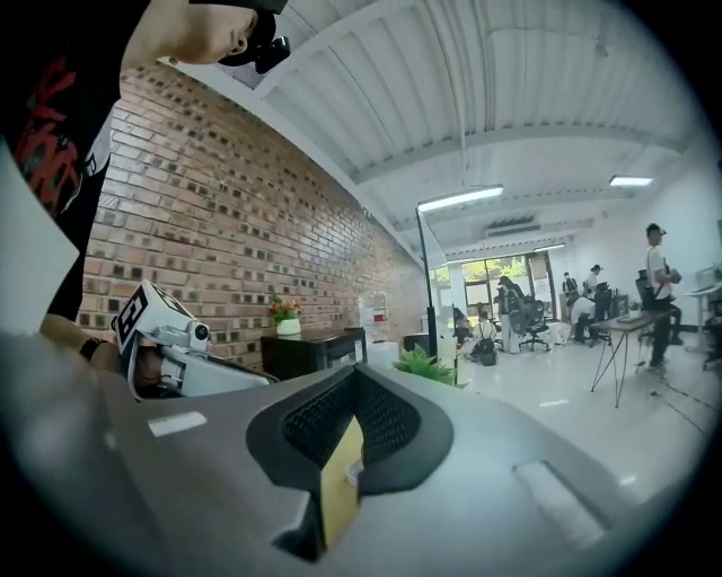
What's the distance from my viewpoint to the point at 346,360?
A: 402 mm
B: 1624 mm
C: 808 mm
C
